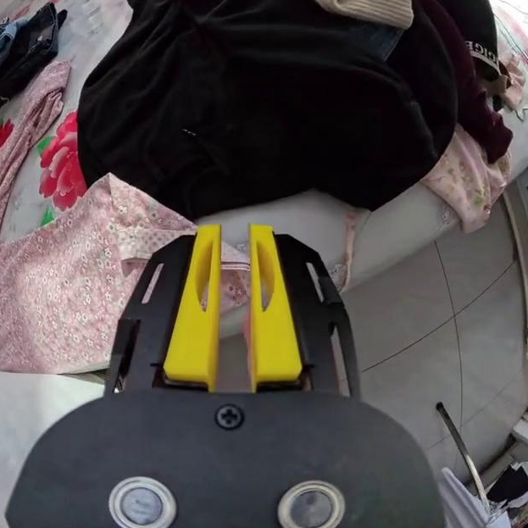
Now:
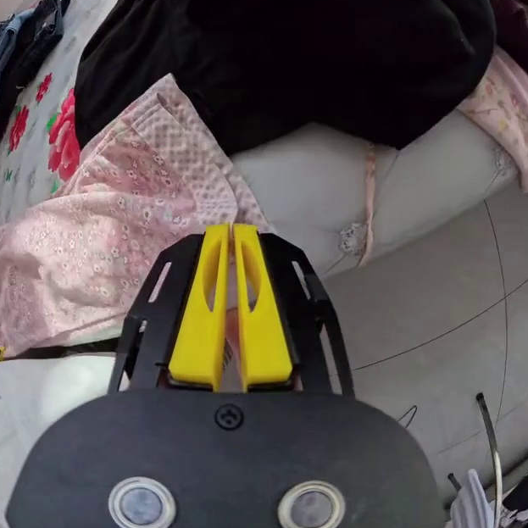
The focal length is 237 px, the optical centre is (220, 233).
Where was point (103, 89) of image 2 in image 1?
[115, 125]
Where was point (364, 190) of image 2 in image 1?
[344, 239]
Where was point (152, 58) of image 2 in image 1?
[167, 103]
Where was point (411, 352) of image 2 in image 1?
[369, 369]
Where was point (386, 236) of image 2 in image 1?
[358, 273]
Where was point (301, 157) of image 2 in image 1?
[299, 213]
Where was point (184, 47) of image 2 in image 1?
[201, 101]
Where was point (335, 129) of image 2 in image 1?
[326, 192]
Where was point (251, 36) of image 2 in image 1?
[273, 114]
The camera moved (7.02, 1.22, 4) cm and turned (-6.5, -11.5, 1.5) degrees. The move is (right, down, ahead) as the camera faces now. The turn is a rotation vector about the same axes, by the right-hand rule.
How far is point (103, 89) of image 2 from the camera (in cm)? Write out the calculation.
Same point in image 1: (115, 125)
Lens distortion: too large to triangulate
Estimated depth ≈ 28.4 cm
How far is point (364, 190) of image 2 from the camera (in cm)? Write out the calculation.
Same point in image 1: (344, 239)
Lens distortion: too large to triangulate
Estimated depth ≈ 18.1 cm
